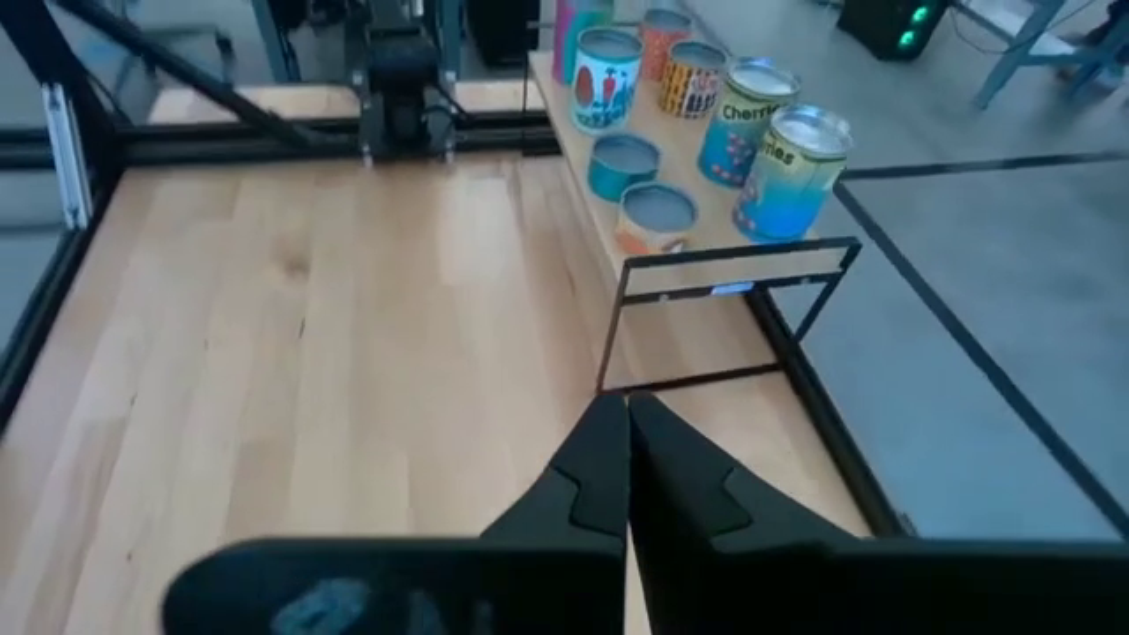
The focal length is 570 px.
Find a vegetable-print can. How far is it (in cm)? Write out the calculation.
Position in the image: (609, 52)
Endpoints: (575, 77), (636, 86)
Size in pixels = √((636 - 575)² + (86 - 77)²) = 62 px
True size ≈ 6.0 cm
Depth = focal length × true size / size in pixels = 570 × 6.0 / 62 = 55.2 cm
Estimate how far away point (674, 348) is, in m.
0.599
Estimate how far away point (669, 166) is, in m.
0.561
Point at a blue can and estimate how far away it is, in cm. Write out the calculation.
Position in the image: (625, 156)
Endpoints: (589, 160), (655, 176)
Size in pixels = √((655 - 589)² + (176 - 160)²) = 68 px
True size ≈ 5.9 cm
Depth = focal length × true size / size in pixels = 570 × 5.9 / 68 = 49.5 cm
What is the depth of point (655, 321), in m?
0.621
